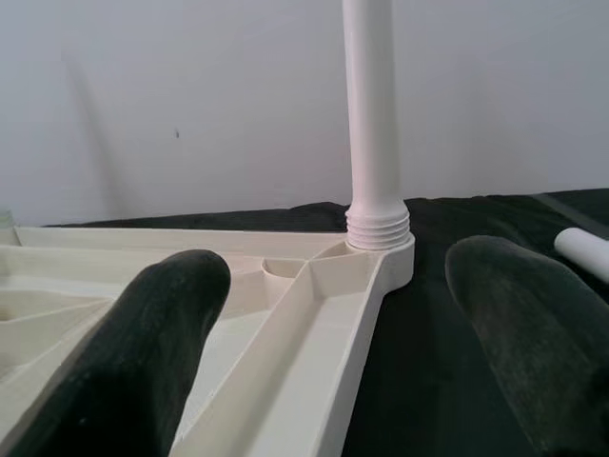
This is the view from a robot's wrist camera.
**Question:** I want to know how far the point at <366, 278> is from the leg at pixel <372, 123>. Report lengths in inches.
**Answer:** ~4.9 in

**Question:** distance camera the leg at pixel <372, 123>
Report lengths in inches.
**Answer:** ~11.6 in

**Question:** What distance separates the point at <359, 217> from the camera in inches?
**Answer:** ~12.6 in

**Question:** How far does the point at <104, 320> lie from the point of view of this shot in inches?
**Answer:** ~2.6 in

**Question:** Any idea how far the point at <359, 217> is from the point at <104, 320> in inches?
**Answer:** ~10.5 in

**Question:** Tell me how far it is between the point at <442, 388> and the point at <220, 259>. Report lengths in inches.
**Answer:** ~7.6 in

